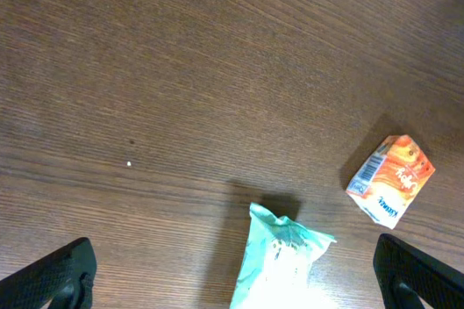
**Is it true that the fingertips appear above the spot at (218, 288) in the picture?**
yes

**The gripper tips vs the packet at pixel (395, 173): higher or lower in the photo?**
lower

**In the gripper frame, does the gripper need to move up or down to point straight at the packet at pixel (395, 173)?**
down

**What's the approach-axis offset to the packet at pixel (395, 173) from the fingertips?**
153 mm

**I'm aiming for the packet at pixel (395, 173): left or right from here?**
right

